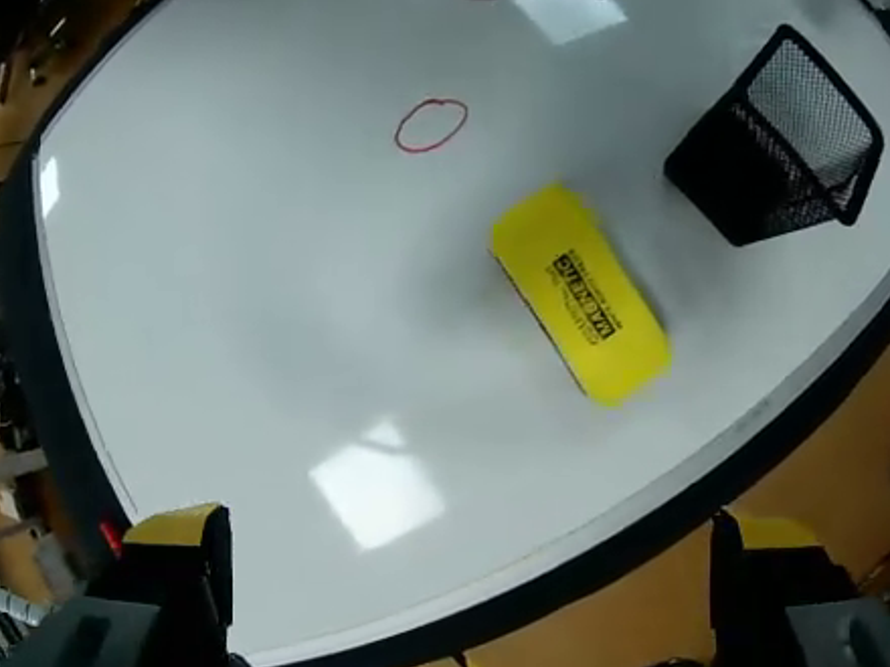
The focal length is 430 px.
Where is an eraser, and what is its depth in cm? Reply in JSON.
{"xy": [577, 324], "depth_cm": 20.2}
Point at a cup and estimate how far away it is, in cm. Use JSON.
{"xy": [771, 138], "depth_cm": 12.8}
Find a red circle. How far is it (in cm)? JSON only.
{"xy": [431, 126], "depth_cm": 23.0}
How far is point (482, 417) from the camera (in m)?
0.231
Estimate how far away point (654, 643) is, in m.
0.236
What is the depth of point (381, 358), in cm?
23.3
